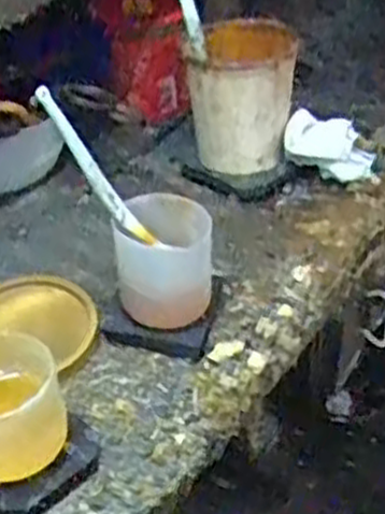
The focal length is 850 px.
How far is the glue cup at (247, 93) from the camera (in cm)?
70.7
